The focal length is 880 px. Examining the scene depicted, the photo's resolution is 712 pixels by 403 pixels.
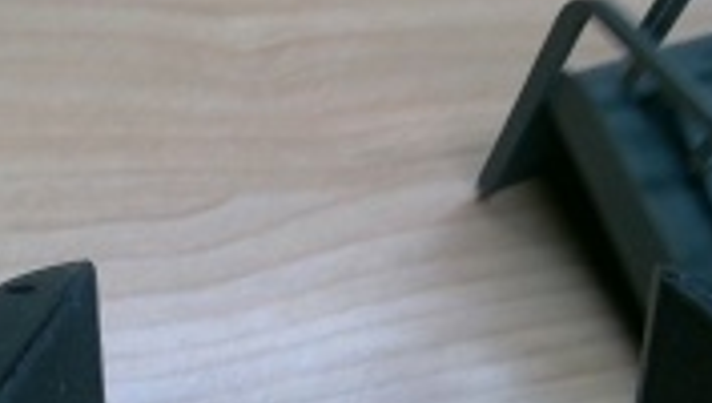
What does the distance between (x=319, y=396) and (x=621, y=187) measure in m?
0.072

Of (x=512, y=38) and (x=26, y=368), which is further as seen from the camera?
(x=512, y=38)

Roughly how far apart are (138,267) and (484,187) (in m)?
0.085

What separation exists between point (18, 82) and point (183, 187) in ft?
0.155

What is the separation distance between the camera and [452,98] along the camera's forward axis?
0.234 metres

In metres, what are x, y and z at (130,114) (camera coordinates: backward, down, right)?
(-0.203, -0.020, -0.053)

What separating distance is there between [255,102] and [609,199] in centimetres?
8.7

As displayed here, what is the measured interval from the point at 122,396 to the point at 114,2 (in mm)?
112

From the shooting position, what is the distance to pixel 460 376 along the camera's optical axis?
0.180 m

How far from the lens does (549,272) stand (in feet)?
0.669

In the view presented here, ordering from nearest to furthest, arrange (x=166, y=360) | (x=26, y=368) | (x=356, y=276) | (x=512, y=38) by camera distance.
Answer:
(x=26, y=368) → (x=166, y=360) → (x=356, y=276) → (x=512, y=38)

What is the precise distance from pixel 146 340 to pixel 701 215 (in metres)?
0.111

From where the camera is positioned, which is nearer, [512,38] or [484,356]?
[484,356]

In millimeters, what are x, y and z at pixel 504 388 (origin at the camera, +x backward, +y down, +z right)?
(-181, 39, 31)

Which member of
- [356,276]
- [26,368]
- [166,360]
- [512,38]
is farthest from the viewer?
[512,38]

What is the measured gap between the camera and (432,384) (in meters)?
0.178

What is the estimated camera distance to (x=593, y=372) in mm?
189

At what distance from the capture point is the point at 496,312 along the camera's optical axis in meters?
0.193

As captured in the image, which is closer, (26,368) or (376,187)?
(26,368)

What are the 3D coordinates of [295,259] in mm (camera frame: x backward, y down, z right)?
(-188, 13, -13)

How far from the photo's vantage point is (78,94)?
202mm

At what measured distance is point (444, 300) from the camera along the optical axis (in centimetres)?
19.2

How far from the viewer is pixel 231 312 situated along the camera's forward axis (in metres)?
0.176
